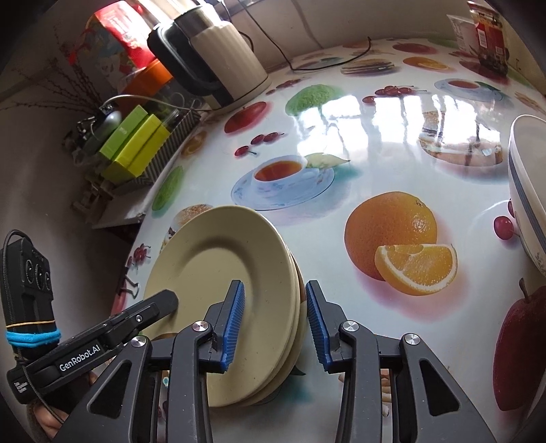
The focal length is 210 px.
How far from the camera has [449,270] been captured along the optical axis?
9.0cm

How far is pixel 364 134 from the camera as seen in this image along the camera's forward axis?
0.558ft

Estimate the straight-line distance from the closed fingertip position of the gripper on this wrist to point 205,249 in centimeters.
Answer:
6.5

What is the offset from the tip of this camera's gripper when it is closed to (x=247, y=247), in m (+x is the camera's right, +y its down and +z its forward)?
(-0.017, -0.026, 0.003)

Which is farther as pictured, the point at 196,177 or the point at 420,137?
the point at 196,177

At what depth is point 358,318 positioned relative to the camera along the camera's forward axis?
0.108 meters

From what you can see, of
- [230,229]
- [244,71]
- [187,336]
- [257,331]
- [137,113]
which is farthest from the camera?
[137,113]

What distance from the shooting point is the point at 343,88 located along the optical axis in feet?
0.739

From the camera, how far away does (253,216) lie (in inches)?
5.28

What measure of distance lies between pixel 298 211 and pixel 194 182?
0.183 meters

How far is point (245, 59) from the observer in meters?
0.293

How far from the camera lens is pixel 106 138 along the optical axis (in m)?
0.357

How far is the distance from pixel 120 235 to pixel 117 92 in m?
0.718

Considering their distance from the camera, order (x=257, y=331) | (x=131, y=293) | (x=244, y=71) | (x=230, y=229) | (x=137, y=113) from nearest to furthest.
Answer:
(x=257, y=331), (x=230, y=229), (x=131, y=293), (x=244, y=71), (x=137, y=113)

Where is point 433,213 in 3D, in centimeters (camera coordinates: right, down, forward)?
(10.8, -1.2, 11.0)

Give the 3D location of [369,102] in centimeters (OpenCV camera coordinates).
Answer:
(11.1, -14.9, 18.9)

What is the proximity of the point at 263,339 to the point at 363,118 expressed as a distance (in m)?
0.217

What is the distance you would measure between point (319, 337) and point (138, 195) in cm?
49.3

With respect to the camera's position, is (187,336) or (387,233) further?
(387,233)

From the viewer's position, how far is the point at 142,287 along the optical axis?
0.234 m

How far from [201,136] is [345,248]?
1.169ft

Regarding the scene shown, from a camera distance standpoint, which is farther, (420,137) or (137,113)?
(137,113)

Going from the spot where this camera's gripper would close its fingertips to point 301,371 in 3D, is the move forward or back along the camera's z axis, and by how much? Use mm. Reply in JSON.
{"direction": "back", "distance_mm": 22}

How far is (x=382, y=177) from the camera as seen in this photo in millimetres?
142

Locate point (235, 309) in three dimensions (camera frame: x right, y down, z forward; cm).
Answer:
(-1.7, 3.7, 9.3)

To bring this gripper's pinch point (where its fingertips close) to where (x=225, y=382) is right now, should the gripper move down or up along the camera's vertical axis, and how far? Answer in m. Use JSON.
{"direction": "down", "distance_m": 0.047}

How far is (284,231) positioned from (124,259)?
1.082 m
